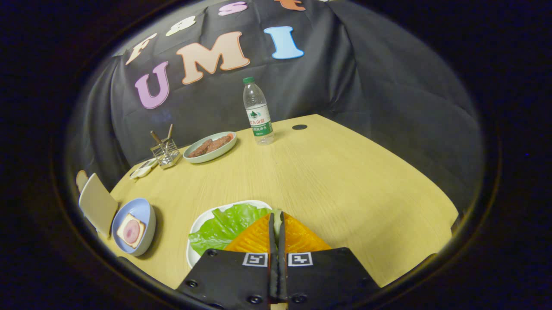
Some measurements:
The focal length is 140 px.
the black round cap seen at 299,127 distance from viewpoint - 21 inches
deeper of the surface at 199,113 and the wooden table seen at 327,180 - The surface at 199,113
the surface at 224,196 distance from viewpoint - 10 inches
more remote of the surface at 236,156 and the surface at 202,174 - The surface at 236,156
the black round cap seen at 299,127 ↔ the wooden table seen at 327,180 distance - 14 inches
